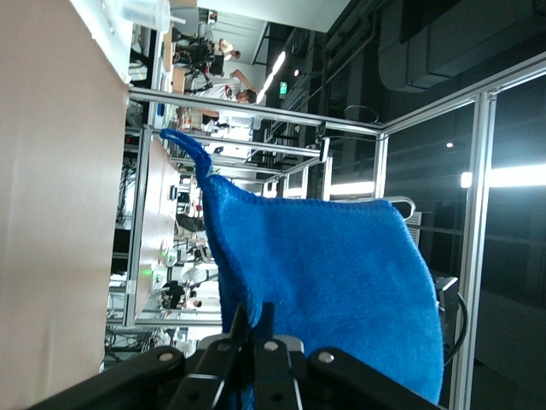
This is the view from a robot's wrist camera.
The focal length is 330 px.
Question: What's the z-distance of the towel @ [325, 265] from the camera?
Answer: 179 mm

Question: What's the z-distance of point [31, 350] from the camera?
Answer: 731 mm

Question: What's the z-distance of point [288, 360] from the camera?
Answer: 109 mm

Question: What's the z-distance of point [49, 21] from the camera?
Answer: 676 mm

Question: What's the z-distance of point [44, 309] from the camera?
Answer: 770 mm

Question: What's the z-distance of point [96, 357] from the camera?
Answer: 1224 mm

